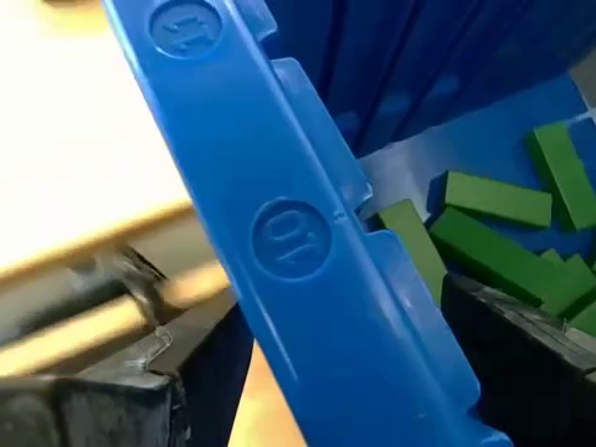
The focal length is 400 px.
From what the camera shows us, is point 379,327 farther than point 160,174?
No

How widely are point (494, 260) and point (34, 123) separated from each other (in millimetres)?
342

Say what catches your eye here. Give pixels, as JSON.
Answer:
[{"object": "bin", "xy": [412, 325]}]

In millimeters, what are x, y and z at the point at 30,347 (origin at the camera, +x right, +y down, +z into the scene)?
(-182, 84, 279)

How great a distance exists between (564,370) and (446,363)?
0.059 feet

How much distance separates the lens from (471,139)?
28.4 cm

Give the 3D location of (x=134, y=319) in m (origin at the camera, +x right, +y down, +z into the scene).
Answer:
(-0.114, 0.067, 0.285)

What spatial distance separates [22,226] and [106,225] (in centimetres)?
5.5

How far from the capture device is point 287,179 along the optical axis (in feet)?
0.21

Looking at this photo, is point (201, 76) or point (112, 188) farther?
point (112, 188)

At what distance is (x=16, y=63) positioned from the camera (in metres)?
0.33

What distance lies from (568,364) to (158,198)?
27.5 centimetres

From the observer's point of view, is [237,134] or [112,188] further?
[112,188]

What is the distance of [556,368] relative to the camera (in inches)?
2.41

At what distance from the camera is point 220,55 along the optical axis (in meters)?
0.07

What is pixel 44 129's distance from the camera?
310 millimetres

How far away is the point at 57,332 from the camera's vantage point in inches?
11.12

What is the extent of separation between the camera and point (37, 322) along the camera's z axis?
0.944 feet
